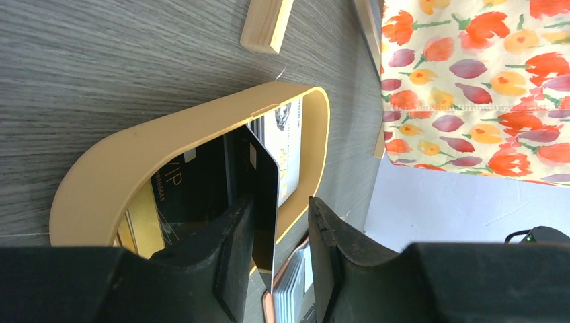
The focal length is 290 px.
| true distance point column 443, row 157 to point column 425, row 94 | 9 cm |
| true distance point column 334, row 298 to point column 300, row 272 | 31 cm |
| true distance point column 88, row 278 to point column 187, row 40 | 14 cm |
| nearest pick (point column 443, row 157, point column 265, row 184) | Point column 265, row 184 |
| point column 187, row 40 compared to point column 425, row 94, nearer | Point column 187, row 40 |
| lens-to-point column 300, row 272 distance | 36 cm |
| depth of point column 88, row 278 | 3 cm |
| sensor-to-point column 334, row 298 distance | 7 cm |
